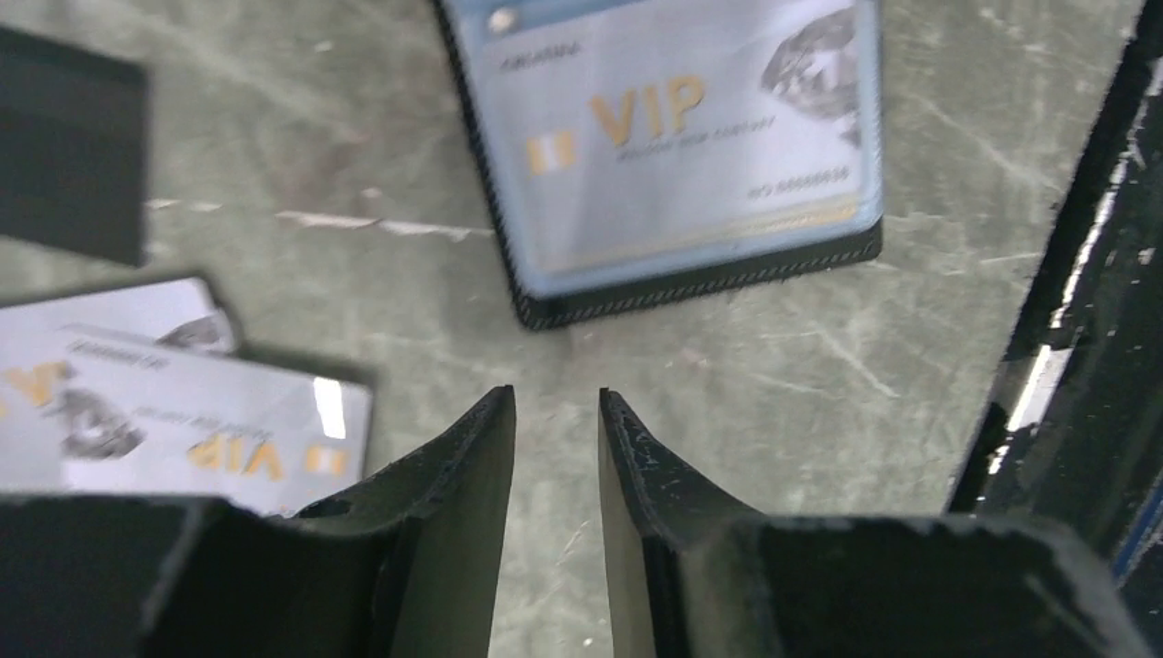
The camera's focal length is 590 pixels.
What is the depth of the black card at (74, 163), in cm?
15.0
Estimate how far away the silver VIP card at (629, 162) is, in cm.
15.2
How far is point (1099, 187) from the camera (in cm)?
16.7
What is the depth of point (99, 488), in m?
0.178
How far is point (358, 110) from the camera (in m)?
0.151
